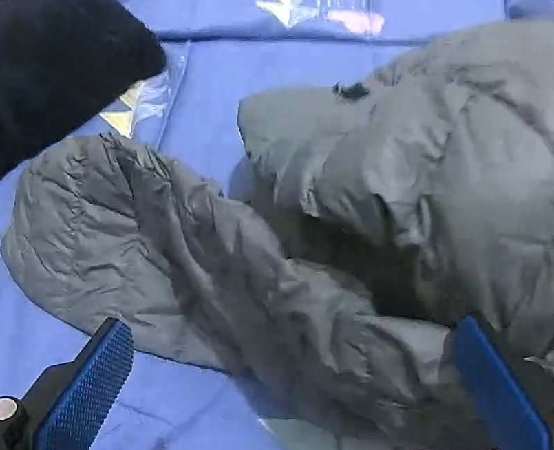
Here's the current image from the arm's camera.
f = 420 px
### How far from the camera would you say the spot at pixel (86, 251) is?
0.298 metres

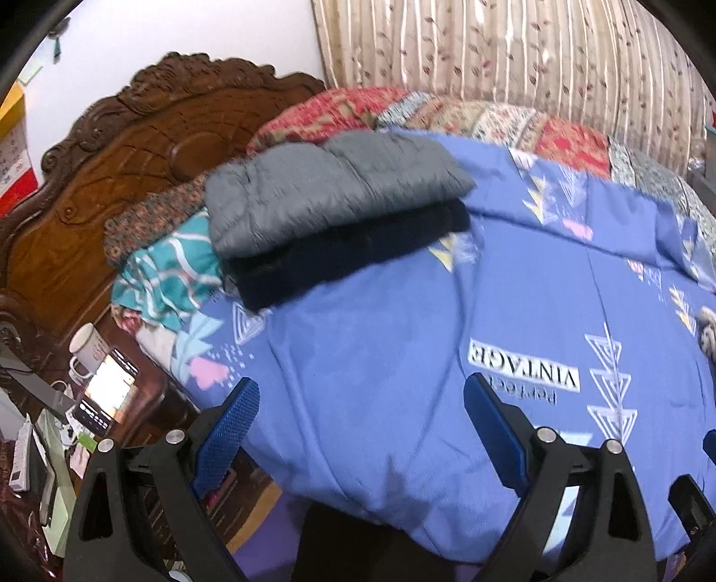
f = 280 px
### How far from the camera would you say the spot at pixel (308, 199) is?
0.381 metres

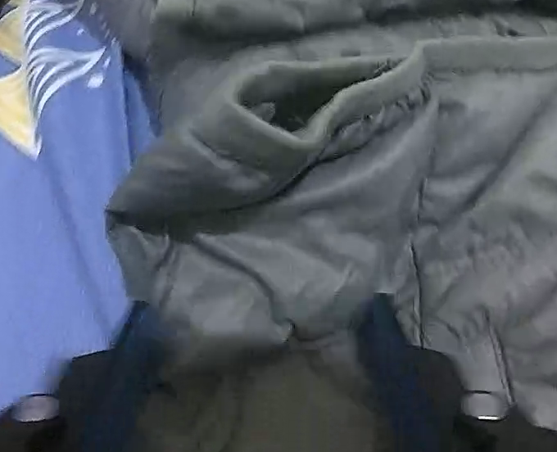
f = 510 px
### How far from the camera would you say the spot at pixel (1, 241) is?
0.181 metres

